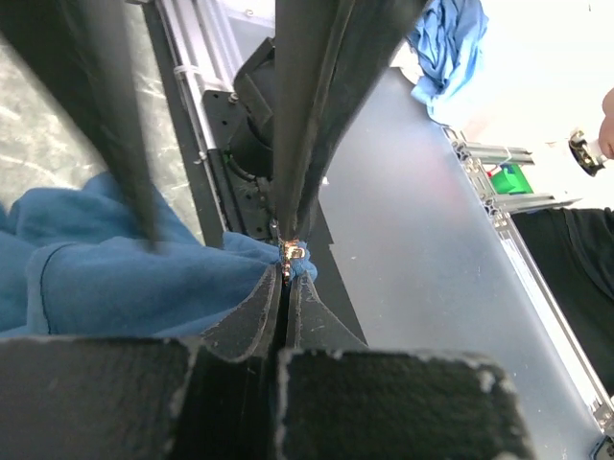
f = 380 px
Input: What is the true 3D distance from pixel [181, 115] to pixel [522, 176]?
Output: 745 millimetres
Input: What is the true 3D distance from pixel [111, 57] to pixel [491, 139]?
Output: 879 millimetres
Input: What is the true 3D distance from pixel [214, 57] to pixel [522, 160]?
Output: 702 millimetres
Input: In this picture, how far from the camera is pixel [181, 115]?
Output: 431 millimetres
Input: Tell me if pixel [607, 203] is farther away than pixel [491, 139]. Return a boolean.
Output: true
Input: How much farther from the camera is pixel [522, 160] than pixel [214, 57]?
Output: 345 millimetres
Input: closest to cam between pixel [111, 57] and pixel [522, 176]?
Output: pixel [111, 57]
